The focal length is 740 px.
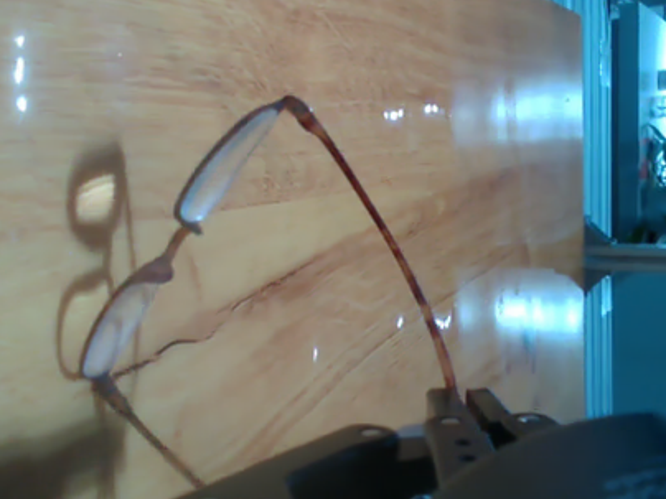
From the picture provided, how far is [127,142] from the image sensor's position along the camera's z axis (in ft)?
0.95

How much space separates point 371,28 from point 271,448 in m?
0.25

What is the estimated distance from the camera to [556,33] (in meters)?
0.80

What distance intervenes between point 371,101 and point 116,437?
0.839 ft

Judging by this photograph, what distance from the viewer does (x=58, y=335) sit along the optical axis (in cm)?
26.4

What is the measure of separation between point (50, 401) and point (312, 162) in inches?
7.53

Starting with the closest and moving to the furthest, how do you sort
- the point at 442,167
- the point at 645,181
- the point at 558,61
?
the point at 442,167 < the point at 558,61 < the point at 645,181

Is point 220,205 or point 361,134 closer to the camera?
point 220,205

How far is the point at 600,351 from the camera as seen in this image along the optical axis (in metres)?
1.03

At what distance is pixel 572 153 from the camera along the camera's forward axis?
34.48 inches

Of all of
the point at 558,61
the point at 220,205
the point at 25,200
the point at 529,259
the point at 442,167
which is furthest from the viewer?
the point at 558,61

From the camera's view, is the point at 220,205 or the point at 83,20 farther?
the point at 220,205

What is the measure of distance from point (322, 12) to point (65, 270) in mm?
215

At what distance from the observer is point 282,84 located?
37.5cm

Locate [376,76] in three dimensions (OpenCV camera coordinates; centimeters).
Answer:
(2.7, -10.7, 46.0)

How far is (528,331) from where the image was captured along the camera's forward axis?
29.26 inches

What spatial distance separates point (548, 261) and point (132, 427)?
0.59m

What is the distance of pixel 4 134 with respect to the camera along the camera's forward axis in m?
0.24

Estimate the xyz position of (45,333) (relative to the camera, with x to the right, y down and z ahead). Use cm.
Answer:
(-10.0, 2.9, 26.0)

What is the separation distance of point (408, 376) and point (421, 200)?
12.2cm

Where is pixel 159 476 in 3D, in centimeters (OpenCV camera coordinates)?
(-7.1, 9.3, 30.9)

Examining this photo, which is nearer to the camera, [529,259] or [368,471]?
[368,471]

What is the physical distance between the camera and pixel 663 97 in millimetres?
2321
